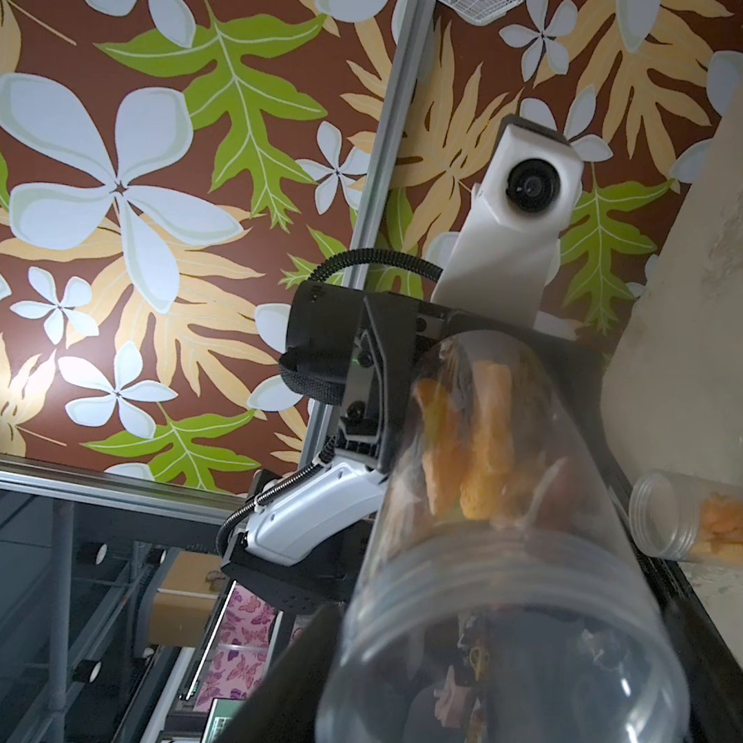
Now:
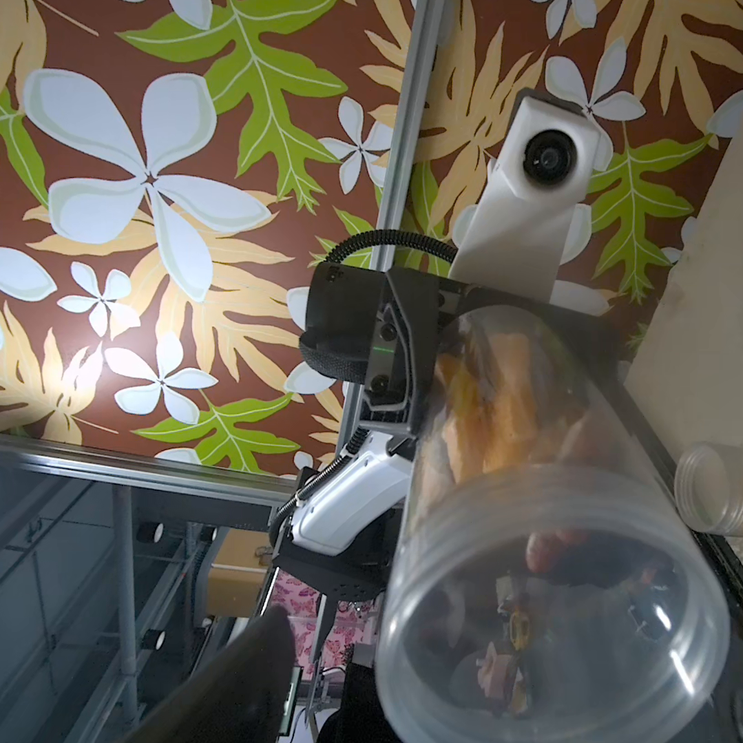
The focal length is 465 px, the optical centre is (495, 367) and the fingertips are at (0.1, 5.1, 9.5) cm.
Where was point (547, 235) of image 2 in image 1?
[531, 263]
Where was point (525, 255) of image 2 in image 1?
[510, 282]
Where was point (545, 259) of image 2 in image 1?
[529, 287]
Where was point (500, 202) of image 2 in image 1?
[483, 229]
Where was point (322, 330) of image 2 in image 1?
[303, 351]
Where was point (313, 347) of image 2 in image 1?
[293, 369]
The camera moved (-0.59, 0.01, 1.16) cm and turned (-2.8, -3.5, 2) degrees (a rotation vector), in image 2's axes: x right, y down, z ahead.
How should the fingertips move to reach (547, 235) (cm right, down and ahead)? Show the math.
Same point in image 1: (531, 263)
Lens distortion: small
Corrected for the turn = (531, 263) rotated by (2.8, 3.5, -2) degrees = (556, 236)
Shift in x = 556 − 547 = 9 px, too small to triangulate
Depth by eye ≈ 20.4 cm
Right of the camera ≈ 2.3 cm
Down from the camera ≈ -5.4 cm
From the fingertips = (right, down, depth) − fingertips = (2.3, -5.4, 20.4) − (0.1, 5.1, 9.5) = (2.2, -10.5, 10.9) cm
Between the fingers? no
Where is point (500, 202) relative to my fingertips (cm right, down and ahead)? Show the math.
Same point in image 1: (483, 229)
Lens distortion: small
Corrected for the turn = (483, 229) rotated by (2.8, 3.5, -2) degrees = (506, 204)
Shift in x = 506 − 500 = 6 px, too small to triangulate
Depth by eye ≈ 19.6 cm
Right of the camera ≈ 0.2 cm
Down from the camera ≈ -6.5 cm
From the fingertips = (right, down, depth) − fingertips = (0.2, -6.5, 19.6) − (0.1, 5.1, 9.5) = (0.1, -11.6, 10.1) cm
Between the fingers? no
